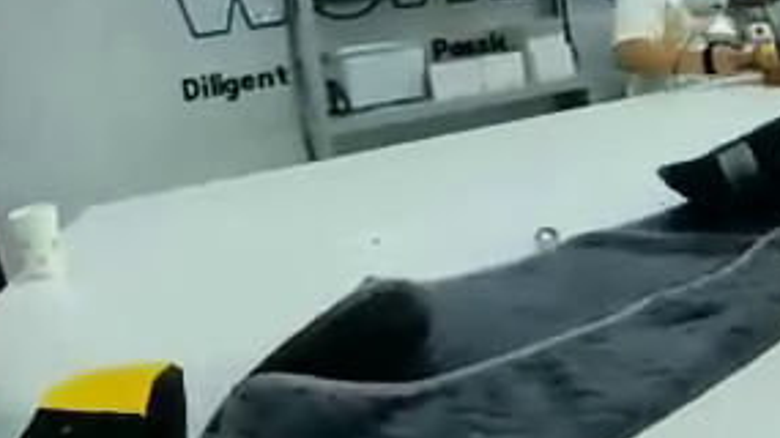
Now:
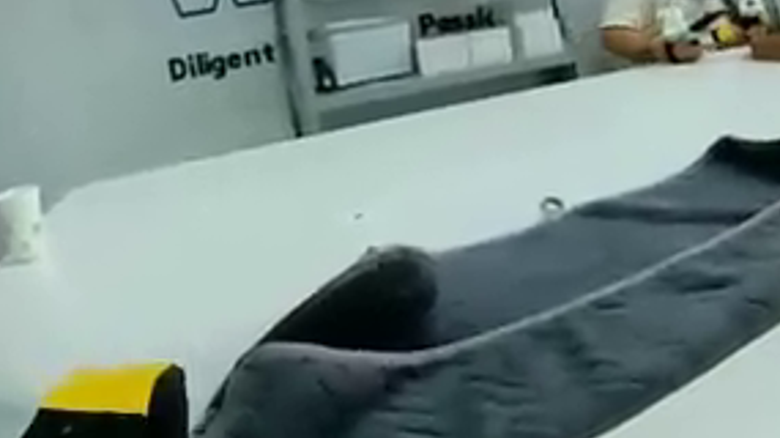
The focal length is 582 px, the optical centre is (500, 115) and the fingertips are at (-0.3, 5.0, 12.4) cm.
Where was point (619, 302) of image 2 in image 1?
[604, 337]
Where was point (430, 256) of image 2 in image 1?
[423, 287]
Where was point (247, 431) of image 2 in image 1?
out of view
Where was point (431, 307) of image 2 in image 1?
[427, 337]
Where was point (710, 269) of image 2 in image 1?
[696, 299]
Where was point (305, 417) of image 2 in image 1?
out of view
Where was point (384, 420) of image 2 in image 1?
out of view
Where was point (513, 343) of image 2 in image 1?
[499, 375]
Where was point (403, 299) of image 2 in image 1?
[399, 328]
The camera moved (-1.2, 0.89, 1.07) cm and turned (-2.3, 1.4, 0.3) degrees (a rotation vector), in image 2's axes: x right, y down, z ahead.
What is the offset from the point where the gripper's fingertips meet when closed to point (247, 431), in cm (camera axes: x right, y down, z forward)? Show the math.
In image 1: out of view, so can't triangulate
Depth ≈ 20.6 cm
Right of the camera ≈ -10.9 cm
Down from the camera ≈ 13.5 cm
From the fingertips = (right, down, depth) - fingertips = (-10.9, 13.5, 20.6) - (-0.3, 5.0, 12.4) = (-10.6, 8.5, 8.2) cm
If I closed now, would that point be between the fingertips? no
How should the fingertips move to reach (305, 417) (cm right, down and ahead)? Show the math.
In image 1: out of view, so can't triangulate
Depth ≈ 23.0 cm
Right of the camera ≈ -9.0 cm
Down from the camera ≈ 13.8 cm
From the fingertips = (right, down, depth) - fingertips = (-9.0, 13.8, 23.0) - (-0.3, 5.0, 12.4) = (-8.7, 8.8, 10.6) cm
If I closed now, would that point be between the fingertips? no
